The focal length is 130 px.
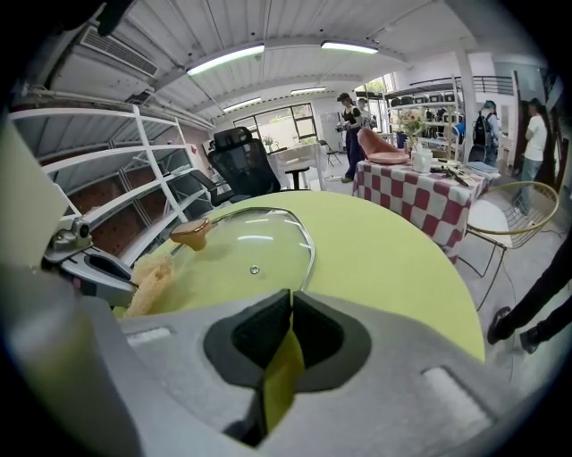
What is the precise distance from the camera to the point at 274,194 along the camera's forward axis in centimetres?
38.2

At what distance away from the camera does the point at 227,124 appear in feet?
13.416

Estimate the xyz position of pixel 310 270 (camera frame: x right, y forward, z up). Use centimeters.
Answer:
(2.2, 14.1, -5.0)

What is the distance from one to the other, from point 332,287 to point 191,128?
5238 mm

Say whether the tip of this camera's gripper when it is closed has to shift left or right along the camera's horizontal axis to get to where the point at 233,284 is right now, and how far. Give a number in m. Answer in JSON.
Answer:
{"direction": "left", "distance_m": 0.064}

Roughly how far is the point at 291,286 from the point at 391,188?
70.6 centimetres

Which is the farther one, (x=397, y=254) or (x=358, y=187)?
(x=358, y=187)

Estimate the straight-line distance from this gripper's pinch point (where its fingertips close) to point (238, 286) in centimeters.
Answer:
7.6

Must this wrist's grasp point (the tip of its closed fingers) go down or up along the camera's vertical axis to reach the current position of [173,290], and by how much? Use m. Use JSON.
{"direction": "down", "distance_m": 0.052}

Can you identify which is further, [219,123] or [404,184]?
[219,123]

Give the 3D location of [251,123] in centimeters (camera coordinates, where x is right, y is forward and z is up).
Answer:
(-145.5, 434.6, 381.1)

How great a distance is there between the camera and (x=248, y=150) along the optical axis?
1.107 metres

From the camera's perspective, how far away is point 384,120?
2.879m

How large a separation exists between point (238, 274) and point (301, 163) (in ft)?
5.926

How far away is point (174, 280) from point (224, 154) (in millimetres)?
1132

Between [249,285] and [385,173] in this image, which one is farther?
[385,173]

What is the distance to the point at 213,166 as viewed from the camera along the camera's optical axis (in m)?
0.960

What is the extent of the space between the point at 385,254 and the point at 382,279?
3.5cm

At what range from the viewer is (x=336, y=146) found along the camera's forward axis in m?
4.985

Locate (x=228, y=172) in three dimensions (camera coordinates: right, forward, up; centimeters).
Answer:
(-51.6, 103.7, 42.8)

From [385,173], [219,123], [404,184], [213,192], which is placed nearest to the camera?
[404,184]

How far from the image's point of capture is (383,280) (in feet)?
0.365

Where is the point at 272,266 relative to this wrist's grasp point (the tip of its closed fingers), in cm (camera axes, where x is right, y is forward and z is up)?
(-1.5, 5.8, -0.1)

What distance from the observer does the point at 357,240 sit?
0.536 feet

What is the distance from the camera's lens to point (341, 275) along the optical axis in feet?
0.428

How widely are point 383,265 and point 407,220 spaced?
2.015ft

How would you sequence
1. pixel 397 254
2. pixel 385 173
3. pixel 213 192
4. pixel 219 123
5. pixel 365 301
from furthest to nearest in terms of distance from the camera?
pixel 219 123 > pixel 213 192 > pixel 385 173 > pixel 397 254 > pixel 365 301
